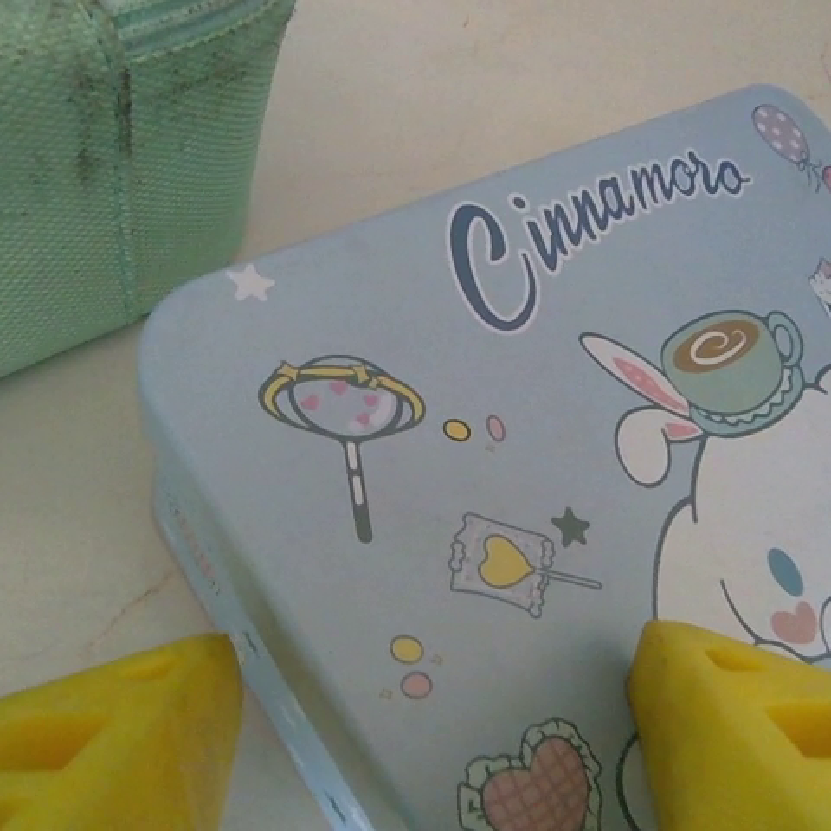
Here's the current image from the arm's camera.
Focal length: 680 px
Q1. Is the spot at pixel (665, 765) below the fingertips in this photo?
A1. Yes.

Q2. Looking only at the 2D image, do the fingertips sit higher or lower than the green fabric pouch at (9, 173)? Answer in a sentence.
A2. In the 2D image, the fingertips appear lower than the green fabric pouch at (9, 173).

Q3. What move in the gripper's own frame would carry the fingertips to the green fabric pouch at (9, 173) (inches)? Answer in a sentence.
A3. It's 2.5 inches to the left, 2.4 inches up and 1.4 inches forward.

